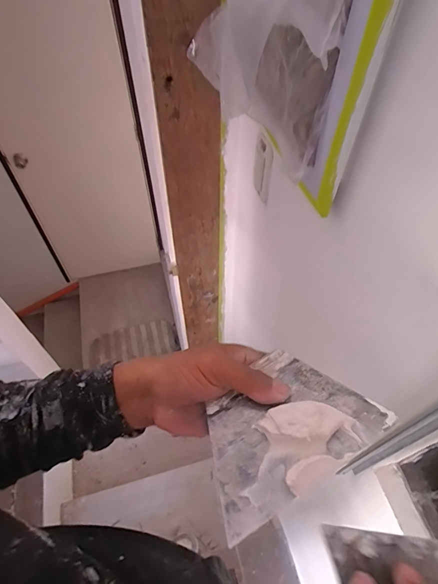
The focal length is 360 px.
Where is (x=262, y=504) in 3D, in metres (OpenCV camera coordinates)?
(0.029, 0.141, 0.241)

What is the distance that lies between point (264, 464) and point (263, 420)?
30 millimetres

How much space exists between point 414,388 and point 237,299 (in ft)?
3.04

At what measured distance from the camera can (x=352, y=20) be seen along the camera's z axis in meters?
0.30

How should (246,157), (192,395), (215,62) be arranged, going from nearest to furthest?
(192,395), (215,62), (246,157)

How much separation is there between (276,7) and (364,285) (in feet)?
0.99

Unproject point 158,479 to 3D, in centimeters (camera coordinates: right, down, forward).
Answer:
(-26.1, 80.7, 156.2)

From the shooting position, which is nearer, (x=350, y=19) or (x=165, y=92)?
(x=350, y=19)

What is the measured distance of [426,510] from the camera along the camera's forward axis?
1.505ft

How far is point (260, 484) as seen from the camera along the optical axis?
249 mm

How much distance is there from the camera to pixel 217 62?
1.758ft

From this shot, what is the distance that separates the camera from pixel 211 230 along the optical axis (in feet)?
3.23

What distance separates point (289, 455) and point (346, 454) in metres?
0.04

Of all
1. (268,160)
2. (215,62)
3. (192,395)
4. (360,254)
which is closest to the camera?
(192,395)

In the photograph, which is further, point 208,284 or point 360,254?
point 208,284

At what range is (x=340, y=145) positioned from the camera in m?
0.36

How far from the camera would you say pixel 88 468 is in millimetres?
1816

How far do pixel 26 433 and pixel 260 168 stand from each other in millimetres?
559

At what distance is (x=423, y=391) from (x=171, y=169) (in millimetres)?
687

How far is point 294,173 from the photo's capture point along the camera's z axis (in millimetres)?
413

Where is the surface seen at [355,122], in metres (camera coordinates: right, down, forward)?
(0.129, -0.160, 0.344)

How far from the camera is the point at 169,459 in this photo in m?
1.84
